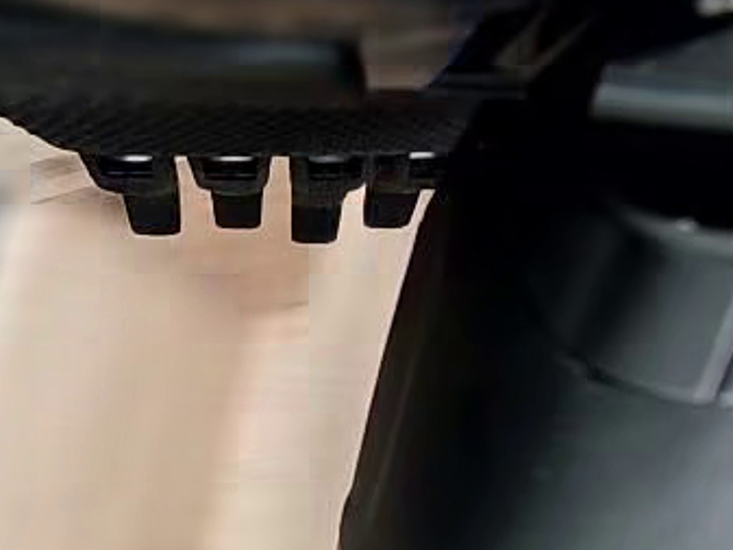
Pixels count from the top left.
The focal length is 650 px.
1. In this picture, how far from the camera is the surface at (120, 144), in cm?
Around 8.2 cm.
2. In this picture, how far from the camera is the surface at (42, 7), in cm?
Around 4.6 cm.
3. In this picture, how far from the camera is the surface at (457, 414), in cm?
Around 5.4 cm.
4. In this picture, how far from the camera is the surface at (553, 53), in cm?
Around 5.4 cm.
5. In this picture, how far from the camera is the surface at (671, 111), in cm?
Around 5.1 cm.
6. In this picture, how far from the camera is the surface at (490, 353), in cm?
Around 5.2 cm.
